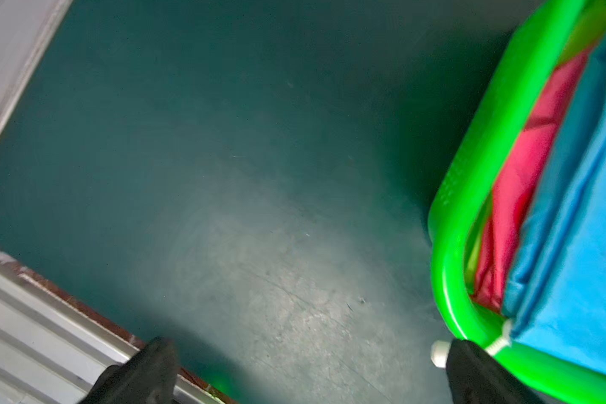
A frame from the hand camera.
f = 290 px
> how far forward must the claw go to be level with the basket at (x=460, y=221)
I need it in cm. Format: JSON
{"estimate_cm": 5.7}
> Left or right: where is the basket at (x=460, y=221) relative to the jaws? Format: JSON
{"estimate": "right"}
